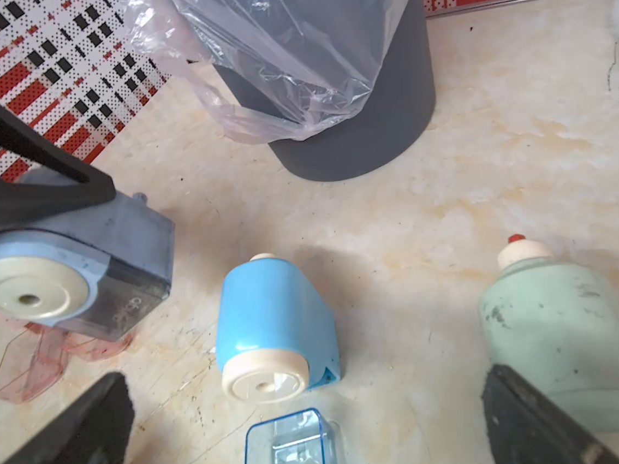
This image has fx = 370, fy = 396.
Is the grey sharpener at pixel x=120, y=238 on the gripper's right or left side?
left
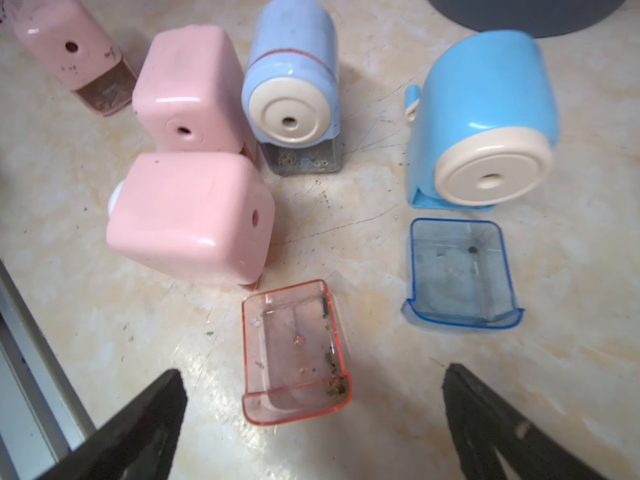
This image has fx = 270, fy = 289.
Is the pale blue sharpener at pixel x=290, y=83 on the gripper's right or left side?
left
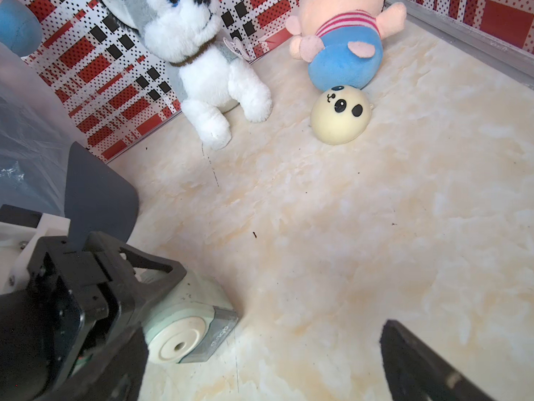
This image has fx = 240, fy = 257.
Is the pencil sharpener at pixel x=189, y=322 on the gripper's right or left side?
left
